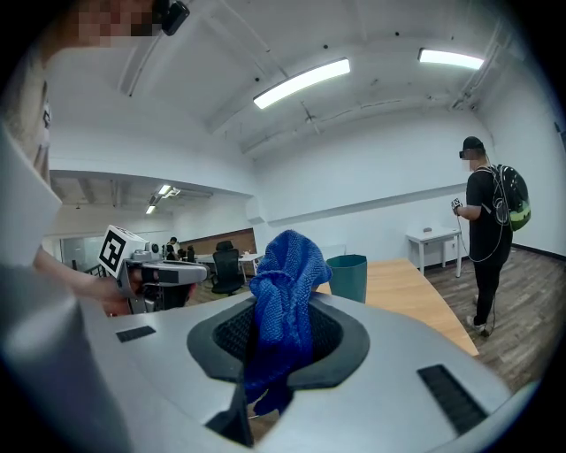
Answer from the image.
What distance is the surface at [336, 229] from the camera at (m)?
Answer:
Somewhere near 2.65 m.
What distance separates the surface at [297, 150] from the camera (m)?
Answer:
Around 2.85 m.
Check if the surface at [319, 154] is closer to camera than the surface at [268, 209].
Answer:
Yes.
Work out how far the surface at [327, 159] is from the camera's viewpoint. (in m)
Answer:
2.56 m from the camera.
